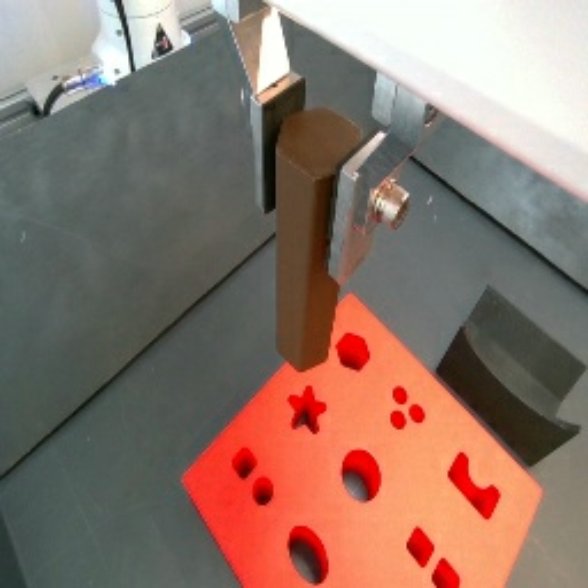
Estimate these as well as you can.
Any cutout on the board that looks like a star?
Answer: Yes, one five-pointed star hole
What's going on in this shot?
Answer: A two-finger gripper is holding a brown prism-shaped peg above a red board with variously shaped holes, with a dark curved-front part lying nearby on a grey surface.
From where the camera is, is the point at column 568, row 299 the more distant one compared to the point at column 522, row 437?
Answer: Yes
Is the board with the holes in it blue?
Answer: No, it's red
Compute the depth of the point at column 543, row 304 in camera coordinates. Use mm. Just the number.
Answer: 474
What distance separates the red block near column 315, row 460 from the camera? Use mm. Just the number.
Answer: 322
